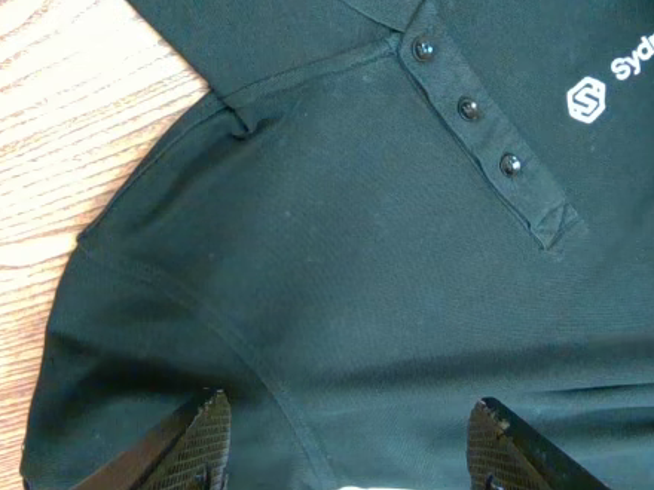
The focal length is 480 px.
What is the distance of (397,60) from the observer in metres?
0.243

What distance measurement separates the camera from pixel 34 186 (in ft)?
0.786

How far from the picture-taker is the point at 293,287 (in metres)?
0.264

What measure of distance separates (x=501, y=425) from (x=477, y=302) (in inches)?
8.15

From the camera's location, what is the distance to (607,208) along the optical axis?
0.273m

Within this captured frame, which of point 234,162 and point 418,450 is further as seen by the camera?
point 418,450

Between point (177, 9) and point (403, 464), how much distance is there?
0.281m

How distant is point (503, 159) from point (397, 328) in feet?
0.366

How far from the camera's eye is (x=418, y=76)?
246 mm

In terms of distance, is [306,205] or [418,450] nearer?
[306,205]

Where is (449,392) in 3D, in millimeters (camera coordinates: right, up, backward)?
(75, -90, -289)

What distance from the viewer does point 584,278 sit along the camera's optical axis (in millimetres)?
282

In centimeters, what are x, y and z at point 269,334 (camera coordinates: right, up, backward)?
(-3.1, -5.0, -26.9)

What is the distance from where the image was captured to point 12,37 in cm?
22.5

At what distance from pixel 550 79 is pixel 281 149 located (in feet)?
0.490

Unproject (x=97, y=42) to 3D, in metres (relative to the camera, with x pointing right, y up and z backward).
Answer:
(-0.106, 0.094, -0.228)

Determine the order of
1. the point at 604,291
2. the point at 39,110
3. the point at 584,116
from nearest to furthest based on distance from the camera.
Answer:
the point at 39,110 < the point at 584,116 < the point at 604,291

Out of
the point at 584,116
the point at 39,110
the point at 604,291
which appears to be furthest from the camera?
the point at 604,291

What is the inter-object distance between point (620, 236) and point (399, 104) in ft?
0.515

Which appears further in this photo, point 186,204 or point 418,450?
point 418,450

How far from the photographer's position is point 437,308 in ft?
0.906

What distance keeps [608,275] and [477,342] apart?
0.296 ft

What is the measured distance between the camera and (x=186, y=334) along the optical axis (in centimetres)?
26.4
